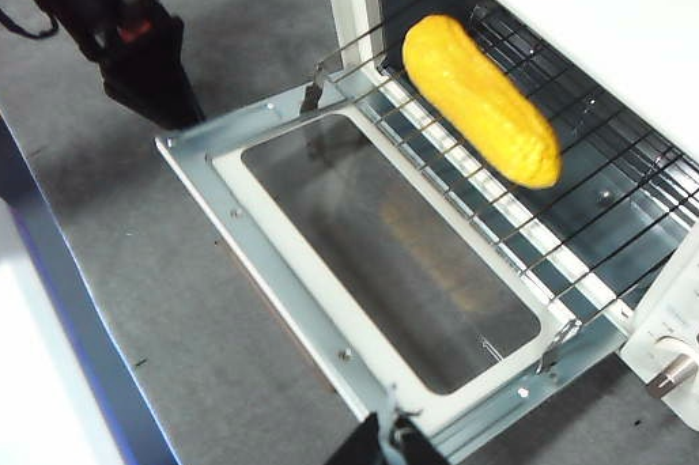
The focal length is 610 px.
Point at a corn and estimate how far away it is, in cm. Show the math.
Position in the image: (480, 99)
Endpoints: (456, 129), (510, 80)
Size in the image = sqrt((510 - 456)^2 + (129 - 80)^2) = 73 px
True size ≈ 4.1 cm
Distance = focal length * true size / size in the image = 610 * 4.1 / 73 = 34.3 cm
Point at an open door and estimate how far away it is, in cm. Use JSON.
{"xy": [283, 278], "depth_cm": 34.6}
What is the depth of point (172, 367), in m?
0.419
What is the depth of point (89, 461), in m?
0.401
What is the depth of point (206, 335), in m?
0.427
